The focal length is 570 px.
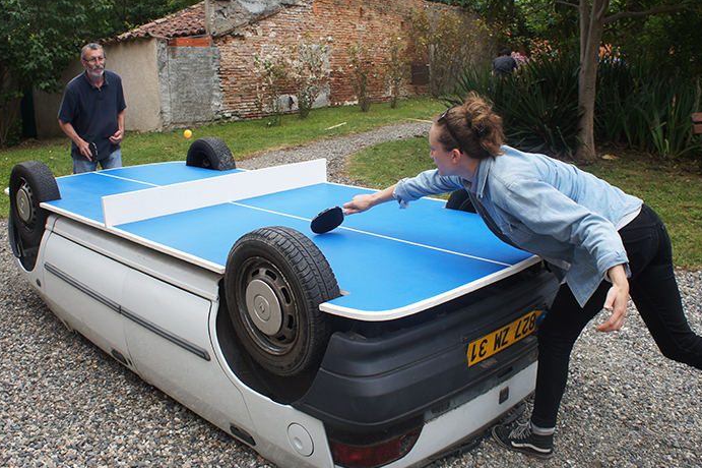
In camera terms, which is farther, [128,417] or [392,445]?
[128,417]

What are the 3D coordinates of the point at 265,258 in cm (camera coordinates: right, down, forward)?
(-32, 9, 215)

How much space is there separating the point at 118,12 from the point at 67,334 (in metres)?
28.4

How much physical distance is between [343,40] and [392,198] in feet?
55.3

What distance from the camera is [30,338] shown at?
3927 millimetres

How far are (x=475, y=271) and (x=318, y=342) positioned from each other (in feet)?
2.39

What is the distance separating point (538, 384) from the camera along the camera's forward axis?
8.15 feet

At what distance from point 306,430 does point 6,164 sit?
11056mm

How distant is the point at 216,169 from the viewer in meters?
4.73

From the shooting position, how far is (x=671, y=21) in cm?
958

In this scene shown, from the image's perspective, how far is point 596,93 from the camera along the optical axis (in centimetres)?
914

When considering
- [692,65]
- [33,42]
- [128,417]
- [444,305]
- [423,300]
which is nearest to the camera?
[423,300]

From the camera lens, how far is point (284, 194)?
12.7 feet

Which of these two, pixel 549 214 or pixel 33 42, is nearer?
pixel 549 214

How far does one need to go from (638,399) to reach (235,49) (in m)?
14.5

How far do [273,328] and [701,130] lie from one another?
7.79m

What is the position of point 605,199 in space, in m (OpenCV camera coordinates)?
(1.02, -0.14, 2.32)

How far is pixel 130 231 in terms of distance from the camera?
9.74ft

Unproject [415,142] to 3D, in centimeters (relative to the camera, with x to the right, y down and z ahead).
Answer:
(122, -173, 1092)

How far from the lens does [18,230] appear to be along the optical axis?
4039 mm

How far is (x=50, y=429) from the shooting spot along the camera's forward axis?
2.87m

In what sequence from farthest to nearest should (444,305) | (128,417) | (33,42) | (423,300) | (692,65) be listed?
(33,42) > (692,65) > (128,417) > (444,305) > (423,300)

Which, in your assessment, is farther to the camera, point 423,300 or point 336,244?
point 336,244
